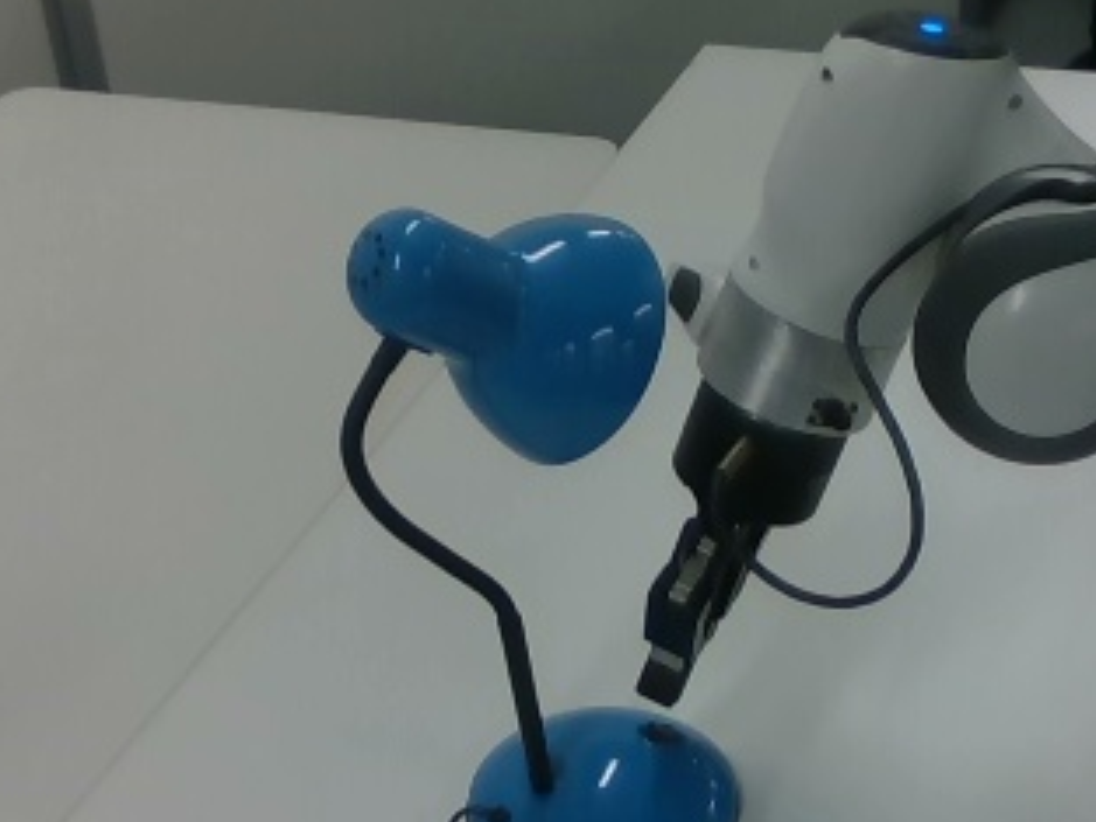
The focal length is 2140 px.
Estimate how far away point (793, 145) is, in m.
0.911
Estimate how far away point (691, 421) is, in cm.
99.0
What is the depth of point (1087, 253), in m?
0.817
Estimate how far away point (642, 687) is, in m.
1.069
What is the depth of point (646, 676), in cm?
106.6
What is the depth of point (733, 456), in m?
0.974
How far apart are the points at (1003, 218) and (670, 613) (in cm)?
24.4
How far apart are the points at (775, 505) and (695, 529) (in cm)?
4.0
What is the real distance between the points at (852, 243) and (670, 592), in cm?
18.5
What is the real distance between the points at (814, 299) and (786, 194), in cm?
4.6
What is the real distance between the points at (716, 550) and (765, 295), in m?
0.126
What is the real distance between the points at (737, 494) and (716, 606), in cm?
7.2
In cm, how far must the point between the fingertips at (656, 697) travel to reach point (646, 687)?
1.8
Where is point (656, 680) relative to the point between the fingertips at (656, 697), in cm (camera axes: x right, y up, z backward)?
-0.1, 0.9, 2.0
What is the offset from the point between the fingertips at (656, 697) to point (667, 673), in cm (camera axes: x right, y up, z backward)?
0.4, 1.3, 2.4
